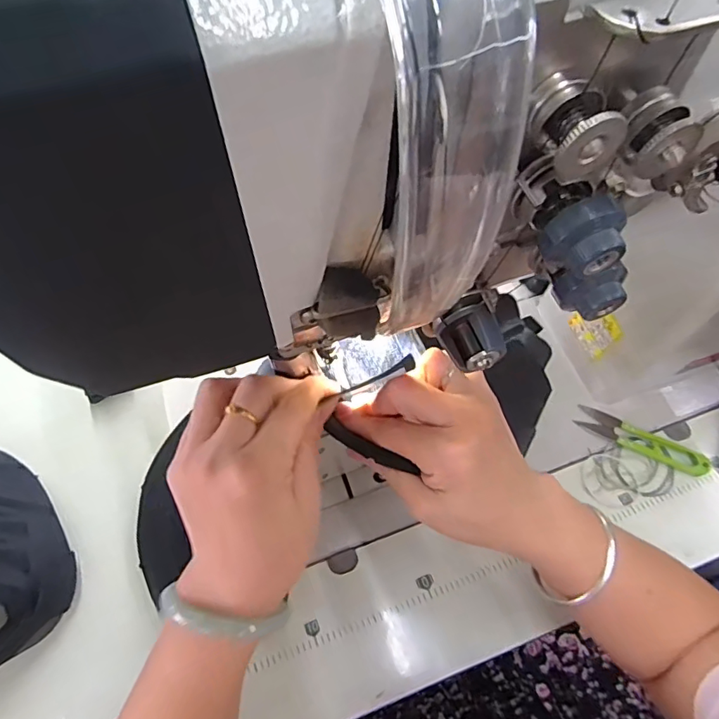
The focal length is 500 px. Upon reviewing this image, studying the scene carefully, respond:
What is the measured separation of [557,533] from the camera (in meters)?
0.277

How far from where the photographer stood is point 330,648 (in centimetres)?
40.0

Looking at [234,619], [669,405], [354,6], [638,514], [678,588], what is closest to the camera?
[354,6]

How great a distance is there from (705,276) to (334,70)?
348 mm

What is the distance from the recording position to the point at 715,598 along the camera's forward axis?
0.335 metres

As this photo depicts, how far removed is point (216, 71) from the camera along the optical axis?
92mm

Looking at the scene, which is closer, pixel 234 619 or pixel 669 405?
pixel 234 619

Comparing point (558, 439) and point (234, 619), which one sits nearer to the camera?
point (234, 619)

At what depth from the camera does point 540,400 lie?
0.387 m

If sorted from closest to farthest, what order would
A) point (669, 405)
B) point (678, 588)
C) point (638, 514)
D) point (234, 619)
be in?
1. point (234, 619)
2. point (678, 588)
3. point (638, 514)
4. point (669, 405)

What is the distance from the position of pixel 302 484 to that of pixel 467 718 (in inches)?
17.98

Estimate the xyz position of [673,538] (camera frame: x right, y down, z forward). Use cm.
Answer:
(26.9, 15.4, 43.7)

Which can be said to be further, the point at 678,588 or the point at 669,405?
the point at 669,405

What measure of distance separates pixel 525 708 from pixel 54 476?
1.695 ft

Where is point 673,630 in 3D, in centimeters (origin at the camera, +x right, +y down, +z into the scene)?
(19.0, 16.4, 30.8)

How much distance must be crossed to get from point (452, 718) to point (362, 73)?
0.627 meters

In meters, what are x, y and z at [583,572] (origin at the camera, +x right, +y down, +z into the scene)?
(0.129, 0.123, 0.292)

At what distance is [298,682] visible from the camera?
1.256 feet

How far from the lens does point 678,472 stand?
47.0cm

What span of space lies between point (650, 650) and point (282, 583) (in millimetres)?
239

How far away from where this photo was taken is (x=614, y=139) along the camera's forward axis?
0.116 meters

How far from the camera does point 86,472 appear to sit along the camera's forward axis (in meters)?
0.476

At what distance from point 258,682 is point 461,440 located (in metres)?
0.270
